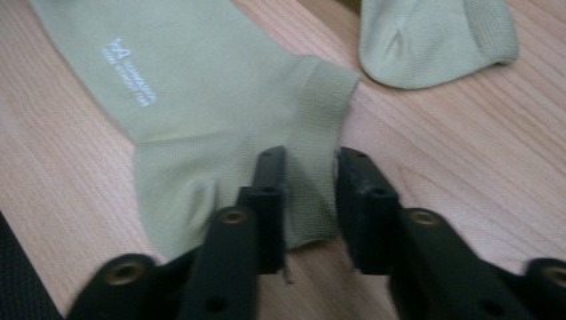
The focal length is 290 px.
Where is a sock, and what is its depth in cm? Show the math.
Pixel: (433, 39)
Edge pixels: (361, 44), (517, 44)
Size in pixels = 517 - 361 = 156 px
Physical size: about 6.9 cm
Distance from the camera = focal length * physical size / size in pixels = 290 * 6.9 / 156 = 12.8 cm
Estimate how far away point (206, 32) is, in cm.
13.7
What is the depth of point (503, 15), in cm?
13.1
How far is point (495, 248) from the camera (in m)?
0.105
